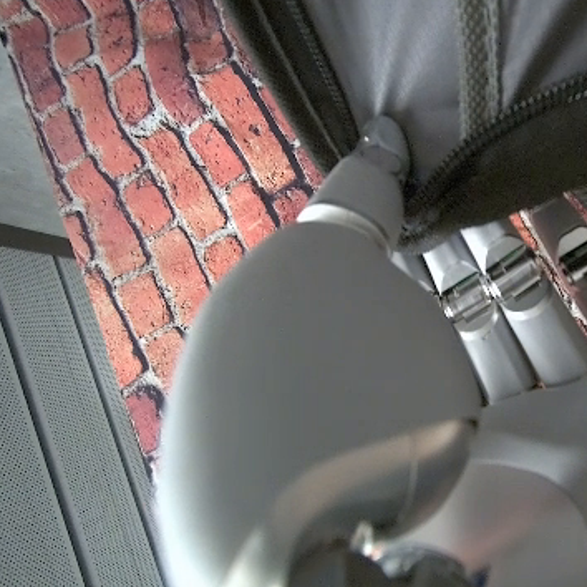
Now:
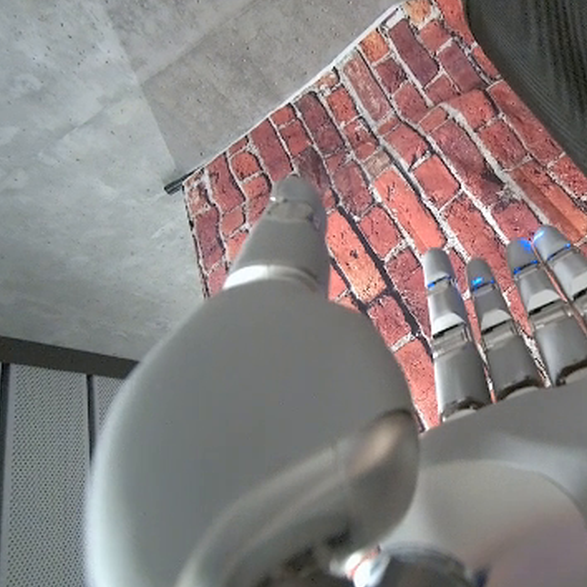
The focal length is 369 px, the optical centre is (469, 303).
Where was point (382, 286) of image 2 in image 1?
[290, 175]
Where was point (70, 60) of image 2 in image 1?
out of view
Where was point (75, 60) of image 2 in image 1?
out of view
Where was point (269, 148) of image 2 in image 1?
out of view
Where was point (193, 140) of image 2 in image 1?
out of view
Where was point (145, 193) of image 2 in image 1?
out of view
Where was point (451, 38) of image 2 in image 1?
out of view
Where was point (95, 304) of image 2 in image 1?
out of view
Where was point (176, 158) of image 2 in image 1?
out of view
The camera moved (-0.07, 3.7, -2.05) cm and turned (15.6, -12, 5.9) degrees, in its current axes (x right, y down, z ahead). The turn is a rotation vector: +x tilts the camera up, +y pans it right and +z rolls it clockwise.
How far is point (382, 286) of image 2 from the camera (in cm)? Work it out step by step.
Same point in image 1: (290, 175)
Lens distortion: small, but non-square pixels can throw off triangulation
Depth by eye: about 67.2 cm
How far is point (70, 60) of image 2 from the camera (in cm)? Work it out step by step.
Same point in image 1: out of view, so can't triangulate
Depth by eye: about 69.7 cm
